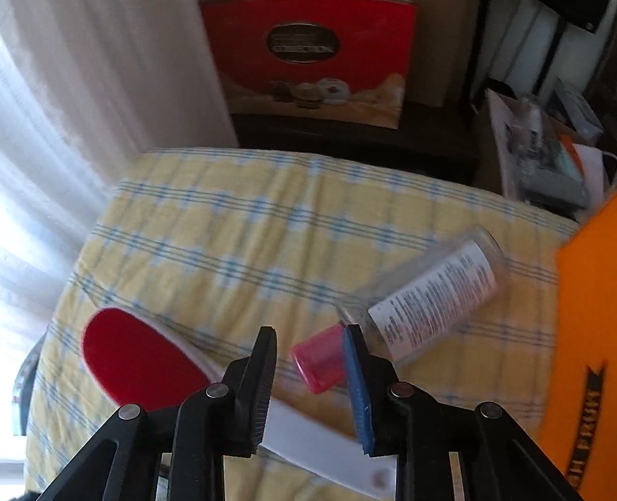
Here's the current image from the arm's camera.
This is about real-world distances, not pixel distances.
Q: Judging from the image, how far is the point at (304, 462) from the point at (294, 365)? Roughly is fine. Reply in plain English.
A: Close to 5 centimeters.
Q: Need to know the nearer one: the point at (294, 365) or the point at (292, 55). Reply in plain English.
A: the point at (294, 365)
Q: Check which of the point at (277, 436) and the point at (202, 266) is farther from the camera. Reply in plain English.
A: Farther: the point at (202, 266)
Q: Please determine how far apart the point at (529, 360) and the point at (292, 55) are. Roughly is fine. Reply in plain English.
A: 47 centimeters
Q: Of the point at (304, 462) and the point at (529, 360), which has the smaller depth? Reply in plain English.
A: The point at (304, 462), by the look of it.
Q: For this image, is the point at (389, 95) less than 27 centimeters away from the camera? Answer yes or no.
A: No
